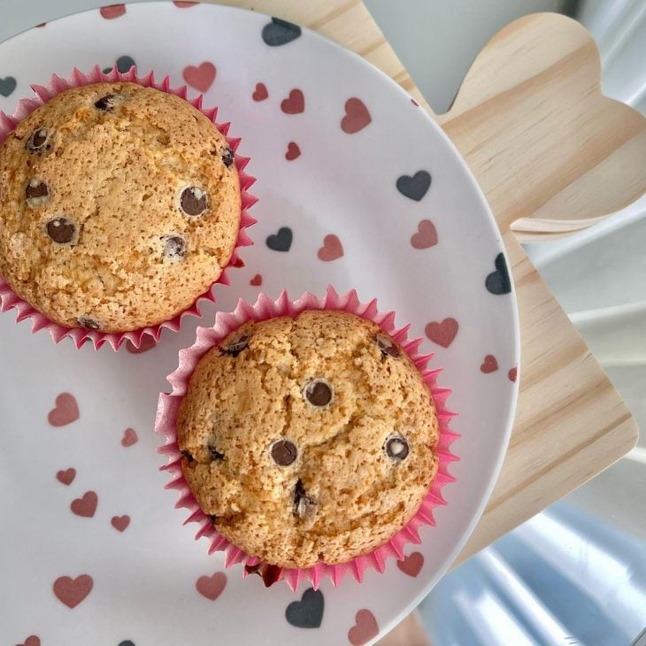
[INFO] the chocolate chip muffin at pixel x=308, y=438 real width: 6 cm.
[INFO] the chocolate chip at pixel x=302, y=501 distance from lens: 23 cm.
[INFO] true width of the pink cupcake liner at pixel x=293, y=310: 7 cm.
